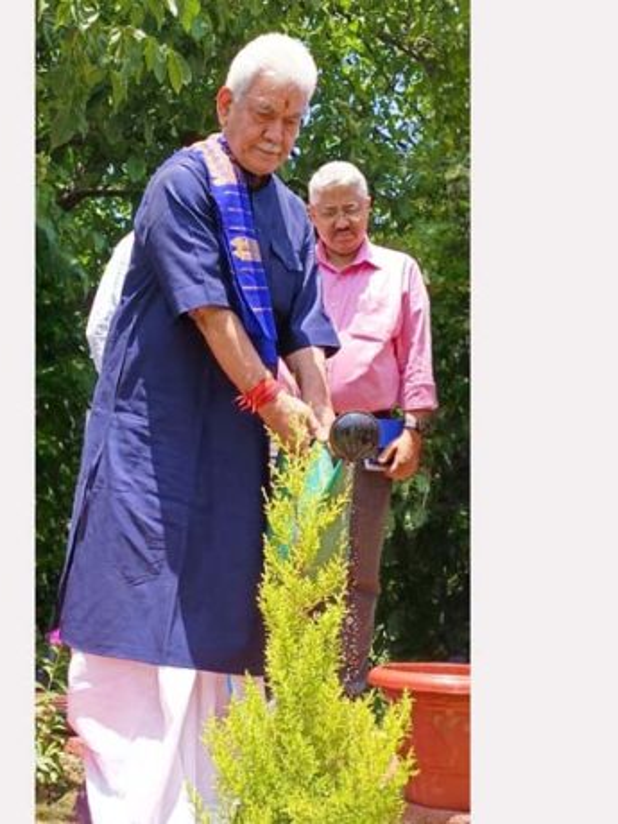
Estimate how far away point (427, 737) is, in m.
4.13
